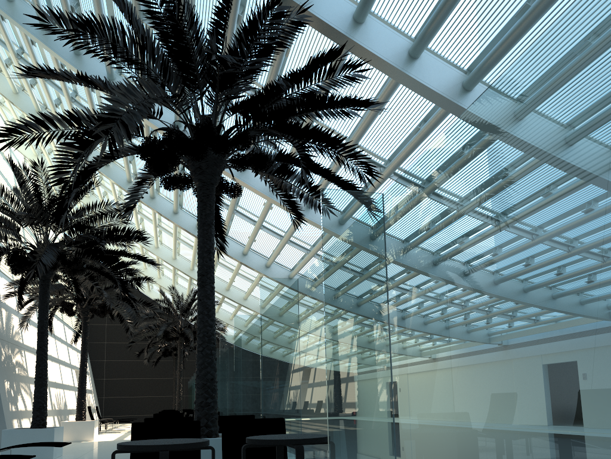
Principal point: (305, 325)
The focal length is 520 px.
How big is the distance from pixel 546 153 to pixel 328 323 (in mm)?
1909

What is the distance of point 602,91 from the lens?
6.56 ft

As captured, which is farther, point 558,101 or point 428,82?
point 428,82

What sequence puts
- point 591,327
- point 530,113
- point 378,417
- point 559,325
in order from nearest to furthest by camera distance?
point 591,327 < point 559,325 < point 530,113 < point 378,417

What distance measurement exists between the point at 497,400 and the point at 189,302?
2362cm

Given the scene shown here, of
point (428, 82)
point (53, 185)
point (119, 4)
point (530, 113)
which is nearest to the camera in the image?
point (530, 113)

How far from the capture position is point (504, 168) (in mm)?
2587

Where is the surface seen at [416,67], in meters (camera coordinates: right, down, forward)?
(1.66, -3.86, 7.75)

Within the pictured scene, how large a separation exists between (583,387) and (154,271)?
30.1 meters

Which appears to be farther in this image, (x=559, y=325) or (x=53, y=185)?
(x=53, y=185)

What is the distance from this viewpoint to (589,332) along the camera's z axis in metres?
2.05

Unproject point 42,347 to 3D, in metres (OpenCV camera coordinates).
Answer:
(-5.89, 0.47, 11.67)

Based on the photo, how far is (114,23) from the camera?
18.4 ft

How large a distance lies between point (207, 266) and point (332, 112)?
314 centimetres

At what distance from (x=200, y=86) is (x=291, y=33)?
55.3 inches

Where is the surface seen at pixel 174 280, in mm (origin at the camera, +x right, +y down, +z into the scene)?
(-7256, -2537, 28821)

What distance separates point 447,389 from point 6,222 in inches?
438

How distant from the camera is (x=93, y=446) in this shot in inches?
572

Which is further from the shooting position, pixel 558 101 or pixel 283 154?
pixel 283 154

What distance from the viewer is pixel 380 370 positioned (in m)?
3.86

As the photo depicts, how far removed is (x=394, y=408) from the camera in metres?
3.82

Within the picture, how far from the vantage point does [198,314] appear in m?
6.96

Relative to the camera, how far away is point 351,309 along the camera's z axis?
3874mm
